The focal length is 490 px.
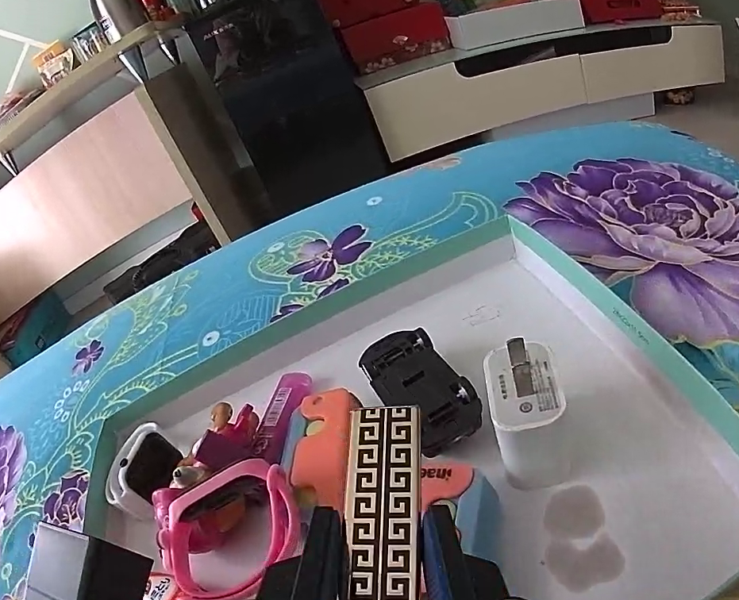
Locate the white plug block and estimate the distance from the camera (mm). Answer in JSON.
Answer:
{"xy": [528, 417], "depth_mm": 155}

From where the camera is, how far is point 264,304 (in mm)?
353

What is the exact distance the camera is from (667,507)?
0.145m

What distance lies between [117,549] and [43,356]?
440 millimetres

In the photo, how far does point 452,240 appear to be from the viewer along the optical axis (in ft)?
0.936

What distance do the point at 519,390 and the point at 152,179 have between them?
1.447 m

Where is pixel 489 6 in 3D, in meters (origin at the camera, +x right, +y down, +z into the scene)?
(0.346, -0.906, 1.251)

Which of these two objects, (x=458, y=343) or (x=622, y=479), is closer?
(x=622, y=479)

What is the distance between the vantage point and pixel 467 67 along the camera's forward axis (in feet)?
4.023

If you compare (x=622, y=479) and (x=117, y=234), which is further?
(x=117, y=234)

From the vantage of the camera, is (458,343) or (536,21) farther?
(536,21)

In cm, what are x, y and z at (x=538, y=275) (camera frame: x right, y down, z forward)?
(9.7, -1.7, 27.1)

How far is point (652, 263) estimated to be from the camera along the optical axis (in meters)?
0.250

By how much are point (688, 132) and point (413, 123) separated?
2.951 ft

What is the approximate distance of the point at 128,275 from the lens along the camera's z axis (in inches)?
52.77

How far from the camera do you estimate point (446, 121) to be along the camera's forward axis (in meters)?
1.292

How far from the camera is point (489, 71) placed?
1.243m

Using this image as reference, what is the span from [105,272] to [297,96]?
1.008 m
